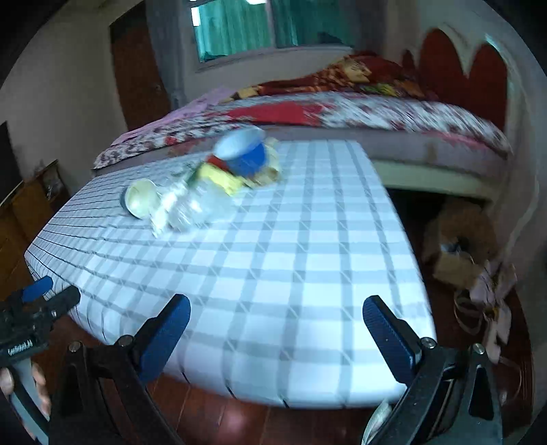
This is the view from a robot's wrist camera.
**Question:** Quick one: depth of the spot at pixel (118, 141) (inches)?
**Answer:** about 31.2 inches

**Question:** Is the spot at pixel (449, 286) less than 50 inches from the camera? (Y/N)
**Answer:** Y

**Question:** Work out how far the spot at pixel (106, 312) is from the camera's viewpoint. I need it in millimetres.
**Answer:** about 188 millimetres

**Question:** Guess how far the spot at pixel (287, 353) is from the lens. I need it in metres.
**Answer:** about 0.142 metres

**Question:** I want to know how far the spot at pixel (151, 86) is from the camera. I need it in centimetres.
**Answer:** about 161.1 centimetres

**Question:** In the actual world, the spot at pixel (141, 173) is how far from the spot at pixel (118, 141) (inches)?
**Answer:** about 20.9 inches

